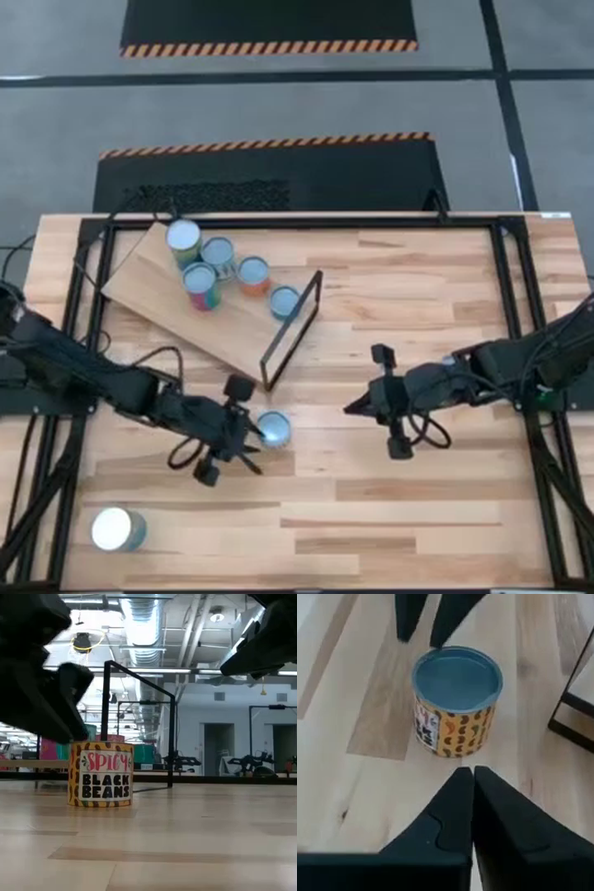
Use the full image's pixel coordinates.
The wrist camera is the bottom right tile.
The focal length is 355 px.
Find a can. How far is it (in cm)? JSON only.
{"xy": [459, 698], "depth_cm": 24.3}
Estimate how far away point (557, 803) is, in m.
0.267
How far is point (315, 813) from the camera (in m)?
0.250
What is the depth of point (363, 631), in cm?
37.8
